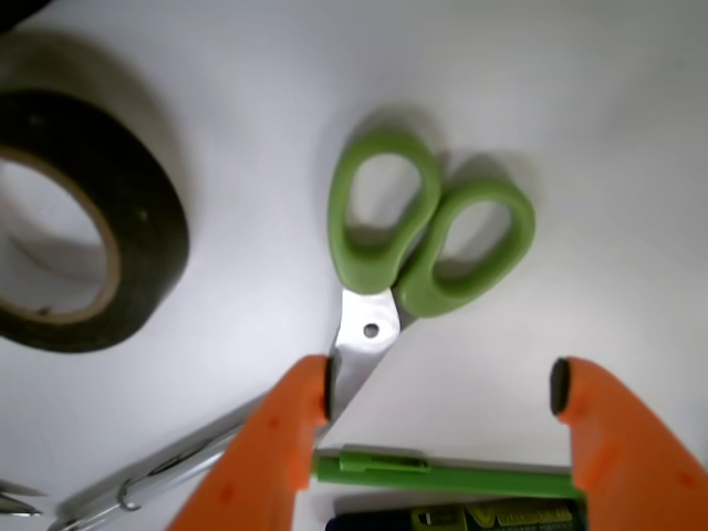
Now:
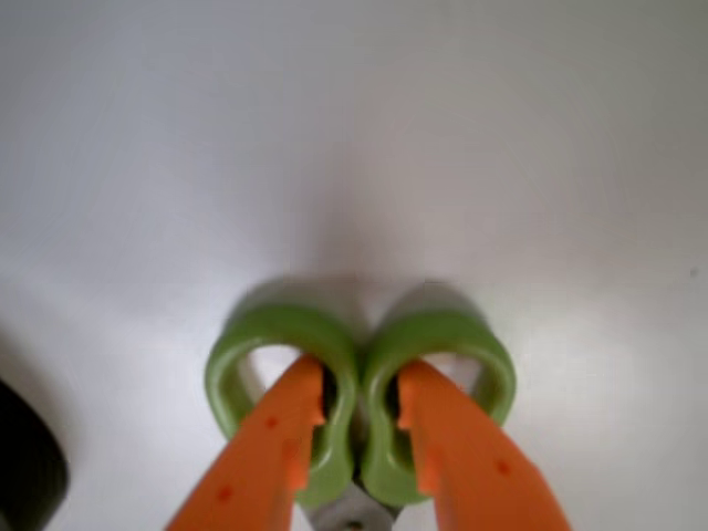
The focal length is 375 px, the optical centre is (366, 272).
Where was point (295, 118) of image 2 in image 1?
out of view
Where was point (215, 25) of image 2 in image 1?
out of view
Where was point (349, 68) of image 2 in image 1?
out of view
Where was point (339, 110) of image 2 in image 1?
out of view
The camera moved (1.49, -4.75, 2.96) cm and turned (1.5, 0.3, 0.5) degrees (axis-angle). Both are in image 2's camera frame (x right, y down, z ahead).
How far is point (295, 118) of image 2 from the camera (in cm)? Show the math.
In image 1: out of view, so can't triangulate
Depth by eye: about 9.4 cm
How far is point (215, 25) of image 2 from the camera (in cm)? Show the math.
In image 1: out of view, so can't triangulate
Depth by eye: about 8.7 cm
